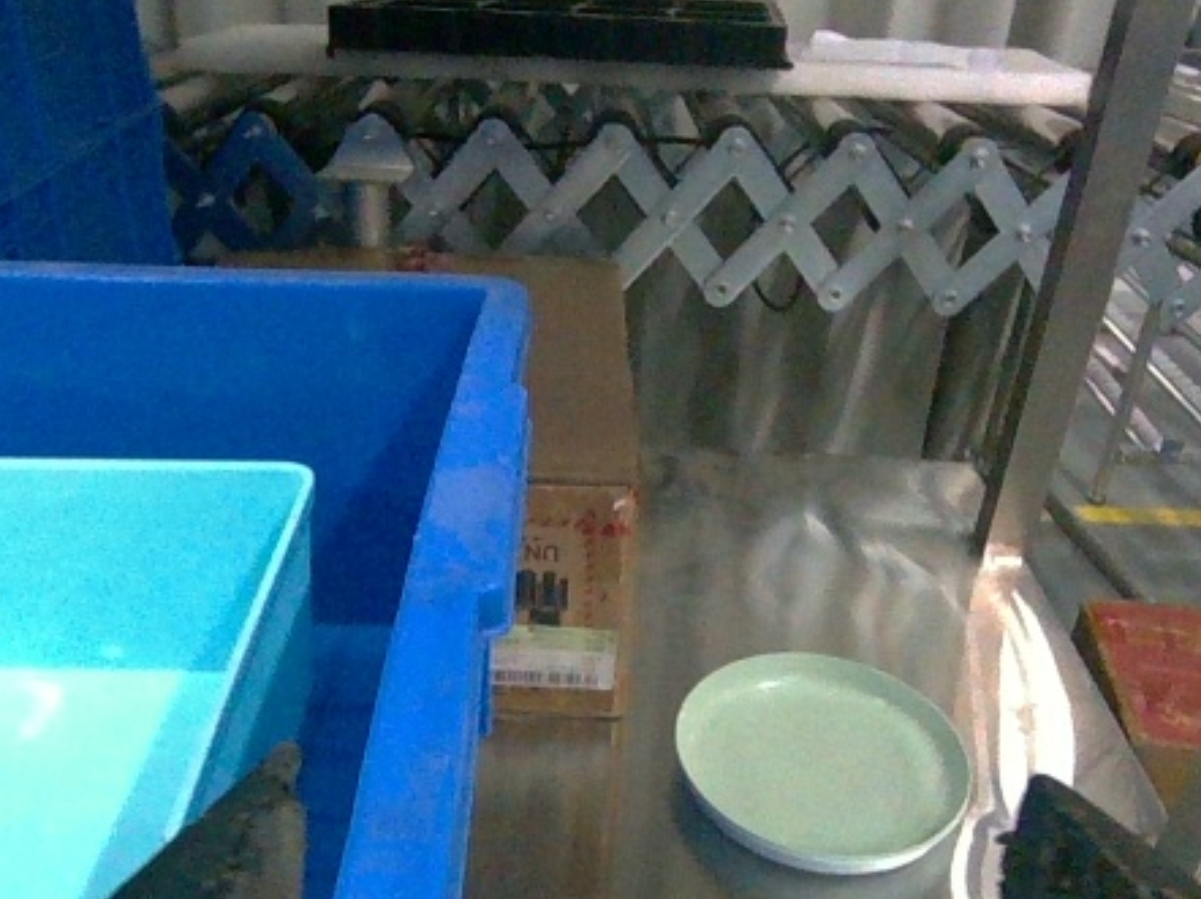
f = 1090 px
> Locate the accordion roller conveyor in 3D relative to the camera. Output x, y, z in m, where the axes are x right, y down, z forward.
(0.221, -0.386, 1.209)
